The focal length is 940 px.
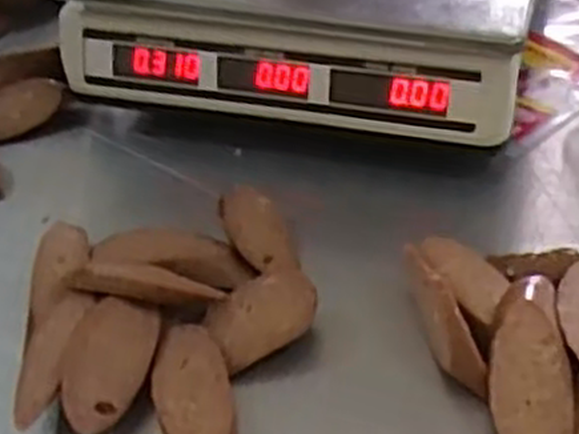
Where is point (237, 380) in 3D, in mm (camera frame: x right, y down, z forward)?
(-27, 86, 501)

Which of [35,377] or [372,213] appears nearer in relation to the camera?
[35,377]

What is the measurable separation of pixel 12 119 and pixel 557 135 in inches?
15.37

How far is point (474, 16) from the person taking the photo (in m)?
0.565

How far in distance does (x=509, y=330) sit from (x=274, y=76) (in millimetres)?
248

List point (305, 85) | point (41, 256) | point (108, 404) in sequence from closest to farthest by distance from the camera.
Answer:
point (108, 404), point (41, 256), point (305, 85)

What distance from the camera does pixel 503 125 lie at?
0.582 m

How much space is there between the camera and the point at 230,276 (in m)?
0.546

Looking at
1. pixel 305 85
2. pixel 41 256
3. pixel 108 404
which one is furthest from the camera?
pixel 305 85

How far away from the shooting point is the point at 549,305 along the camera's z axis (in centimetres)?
49.1

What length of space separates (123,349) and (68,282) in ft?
0.226

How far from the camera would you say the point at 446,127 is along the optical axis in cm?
59.9

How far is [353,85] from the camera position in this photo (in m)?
0.611

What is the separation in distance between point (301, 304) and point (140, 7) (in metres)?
0.248

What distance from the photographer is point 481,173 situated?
63.6cm

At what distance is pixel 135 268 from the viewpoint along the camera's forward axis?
0.542 meters

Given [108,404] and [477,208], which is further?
[477,208]

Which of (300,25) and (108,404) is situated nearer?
(108,404)

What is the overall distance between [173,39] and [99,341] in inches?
9.43

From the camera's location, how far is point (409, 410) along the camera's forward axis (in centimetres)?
48.4

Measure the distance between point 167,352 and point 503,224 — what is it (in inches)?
8.98

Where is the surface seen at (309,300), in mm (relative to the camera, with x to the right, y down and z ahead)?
(11, 45, 516)

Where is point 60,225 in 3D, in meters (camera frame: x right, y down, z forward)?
(-0.142, 0.005, 0.592)
